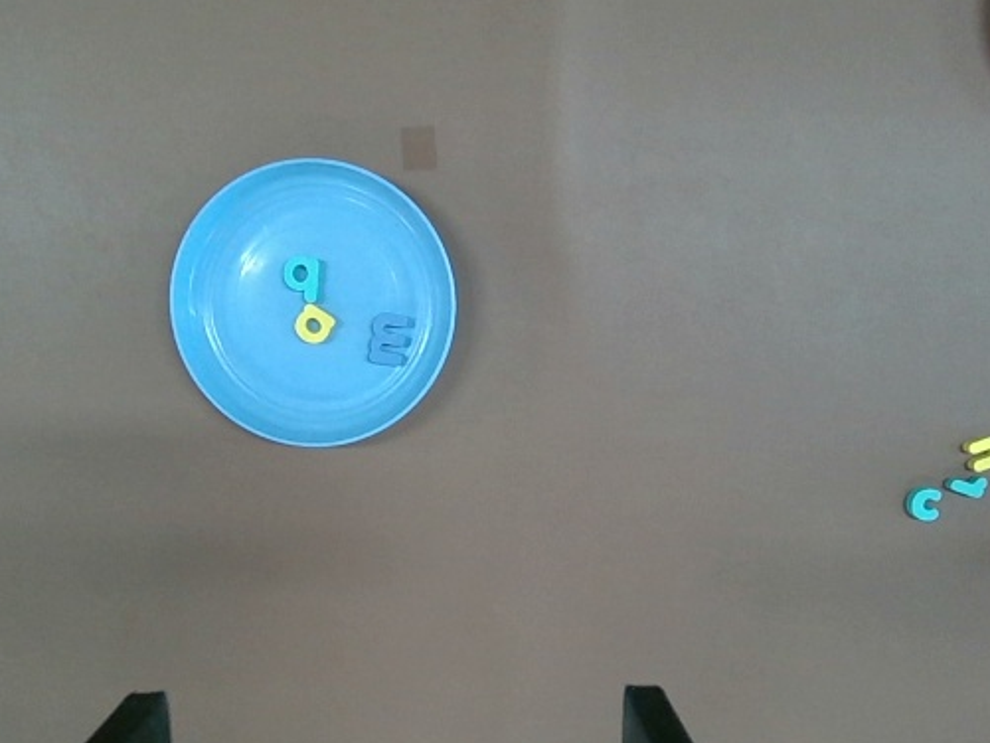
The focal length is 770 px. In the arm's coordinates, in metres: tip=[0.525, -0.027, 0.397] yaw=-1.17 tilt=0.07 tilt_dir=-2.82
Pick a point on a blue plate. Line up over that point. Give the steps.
Blue plate: at (313, 285)
Going straight down, the gripper lands at: (437, 413)
Gap right in the picture ≈ -0.086 m
Gap up in the picture ≈ 0.095 m
Picture right, in the arm's axes = (cos(yaw), sin(yaw)) = (cos(-1.17), sin(-1.17)) = (0.390, -0.921)
Picture up, in the arm's axes = (-sin(yaw), cos(yaw)) = (0.921, 0.390)
Move = gap right · picture right + gap up · picture up = -0.086 · (0.390, -0.921) + 0.095 · (0.921, 0.390) = (0.054, 0.116) m
Target = tip + move = (0.525, -0.027) + (0.054, 0.116) = (0.579, 0.089) m
Distance to move = √(0.054² + 0.116²) = 0.128 m
Lined up before moving (within 0.02 m)? 0.128 ≥ 0.02, so no
